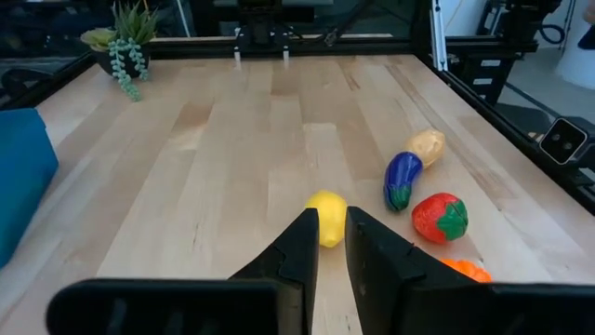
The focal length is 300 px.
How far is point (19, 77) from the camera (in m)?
0.509
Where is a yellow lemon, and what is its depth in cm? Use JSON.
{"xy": [327, 201], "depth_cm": 25.8}
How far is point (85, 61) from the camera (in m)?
0.621
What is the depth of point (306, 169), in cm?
35.5
